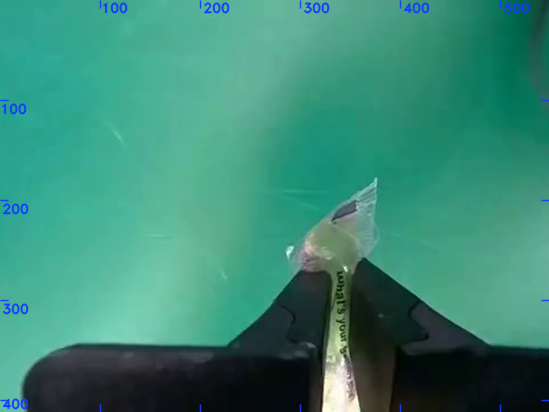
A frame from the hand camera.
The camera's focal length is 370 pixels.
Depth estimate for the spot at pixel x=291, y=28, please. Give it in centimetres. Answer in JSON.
{"result_cm": 15.0}

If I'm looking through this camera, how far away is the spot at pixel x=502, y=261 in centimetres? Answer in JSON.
{"result_cm": 17.1}

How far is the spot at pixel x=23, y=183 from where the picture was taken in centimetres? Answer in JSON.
{"result_cm": 17.2}

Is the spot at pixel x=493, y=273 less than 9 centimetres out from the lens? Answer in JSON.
{"result": false}

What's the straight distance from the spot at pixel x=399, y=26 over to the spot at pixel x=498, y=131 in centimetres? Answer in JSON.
{"result_cm": 6.2}

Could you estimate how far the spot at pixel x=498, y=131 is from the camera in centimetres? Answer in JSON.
{"result_cm": 15.7}

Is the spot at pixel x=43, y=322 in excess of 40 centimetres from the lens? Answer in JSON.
{"result": false}

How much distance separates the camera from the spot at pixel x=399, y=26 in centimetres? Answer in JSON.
{"result_cm": 14.8}

